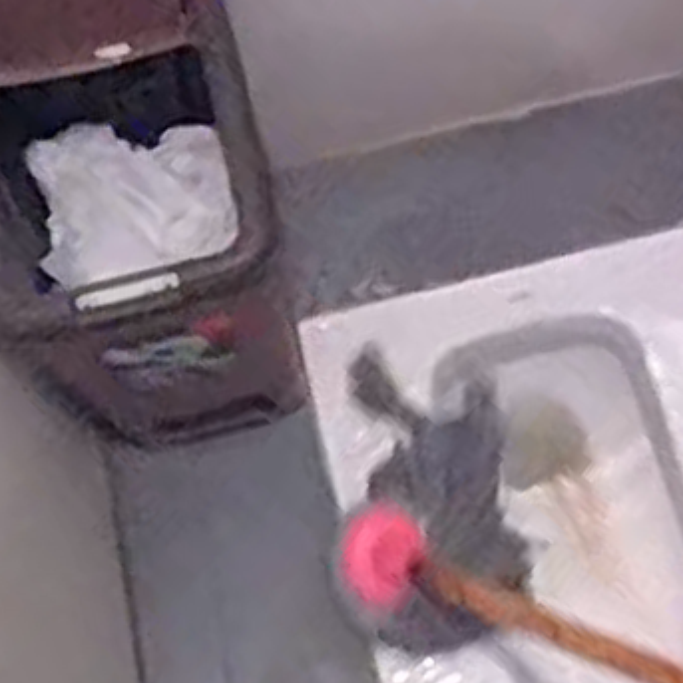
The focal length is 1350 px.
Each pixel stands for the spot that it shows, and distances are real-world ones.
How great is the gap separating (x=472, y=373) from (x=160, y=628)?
36.8 cm

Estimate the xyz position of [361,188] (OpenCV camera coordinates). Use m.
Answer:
(0.020, -0.152, 1.338)

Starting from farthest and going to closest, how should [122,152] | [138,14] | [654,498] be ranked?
[654,498], [122,152], [138,14]

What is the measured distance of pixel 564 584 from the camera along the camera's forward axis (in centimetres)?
119.3

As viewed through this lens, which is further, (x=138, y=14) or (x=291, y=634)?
(x=291, y=634)

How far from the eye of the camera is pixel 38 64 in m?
0.97

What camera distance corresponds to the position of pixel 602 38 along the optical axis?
132.1 centimetres

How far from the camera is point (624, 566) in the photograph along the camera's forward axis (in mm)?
1237

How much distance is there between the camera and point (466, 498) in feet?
3.91

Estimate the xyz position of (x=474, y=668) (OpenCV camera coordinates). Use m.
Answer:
(0.112, 0.272, 1.138)

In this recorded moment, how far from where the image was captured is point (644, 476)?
1.27 m

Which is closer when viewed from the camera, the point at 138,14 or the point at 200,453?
the point at 138,14

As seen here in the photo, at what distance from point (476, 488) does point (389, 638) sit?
0.501 ft

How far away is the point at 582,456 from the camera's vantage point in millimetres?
1297

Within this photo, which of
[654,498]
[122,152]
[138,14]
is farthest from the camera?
[654,498]

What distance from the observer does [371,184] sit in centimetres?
133.6

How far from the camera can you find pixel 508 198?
1.32m

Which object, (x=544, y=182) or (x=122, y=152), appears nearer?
(x=122, y=152)

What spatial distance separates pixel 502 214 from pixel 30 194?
467 mm

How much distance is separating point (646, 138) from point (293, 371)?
400 millimetres

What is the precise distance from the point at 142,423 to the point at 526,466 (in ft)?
1.23

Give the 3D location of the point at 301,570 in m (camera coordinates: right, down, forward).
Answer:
(-0.033, 0.193, 1.159)

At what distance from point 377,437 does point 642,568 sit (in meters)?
0.27
